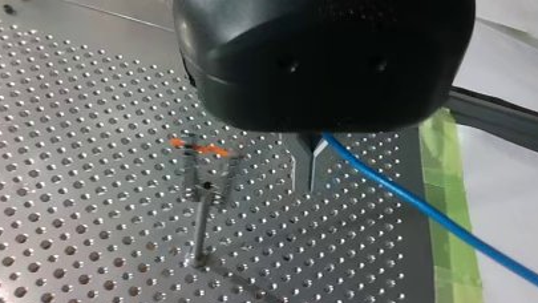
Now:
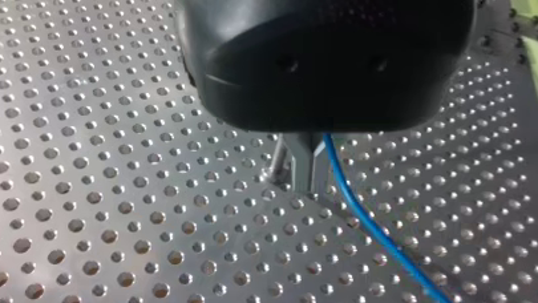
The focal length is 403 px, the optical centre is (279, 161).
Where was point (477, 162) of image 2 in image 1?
[363, 227]
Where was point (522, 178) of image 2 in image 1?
[399, 238]
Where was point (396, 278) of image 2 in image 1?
out of view
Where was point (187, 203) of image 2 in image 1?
[122, 294]
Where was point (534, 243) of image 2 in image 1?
[402, 296]
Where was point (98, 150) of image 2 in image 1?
[47, 254]
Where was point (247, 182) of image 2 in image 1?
[172, 269]
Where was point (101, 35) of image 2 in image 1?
[44, 138]
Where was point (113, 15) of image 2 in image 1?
[54, 116]
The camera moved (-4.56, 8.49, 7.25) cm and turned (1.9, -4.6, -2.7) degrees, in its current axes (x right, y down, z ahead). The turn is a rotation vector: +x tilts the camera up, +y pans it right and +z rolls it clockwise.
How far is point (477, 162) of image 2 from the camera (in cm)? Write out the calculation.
Match in image 1: (363, 227)
Lens distortion: small
With the camera's turn undone = (363, 227) rotated by (-1.9, 4.6, 2.7) degrees = (394, 247)
Shift in y = 247 − 162 = 85 px
Pixels from centre = 247 − 161 = 86 px
Depth = (focal length × move down − pixels from centre × move ahead) ÷ shift = (403 × 8.49 − 86 × 7.25) ÷ 85 = (3421.47 − 623.5) ÷ 85 = 2797.97 ÷ 85 = 32.9 cm
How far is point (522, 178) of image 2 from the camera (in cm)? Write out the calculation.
Match in image 1: (399, 238)
Lens distortion: small
With the camera's turn undone = (399, 238) rotated by (-1.9, 4.6, 2.7) degrees = (432, 261)
Shift in x = 432 − 522 = -90 px
Pixels from centre = 432 − 279 = 153 px
Depth = (focal length × move right − pixels from centre × move ahead) ÷ shift = (403 × (-4.56) − 153 × 7.25) ÷ (-90) = (-1837.68 − 1109.25) ÷ (-90) = -2946.93 ÷ (-90) = 32.7 cm
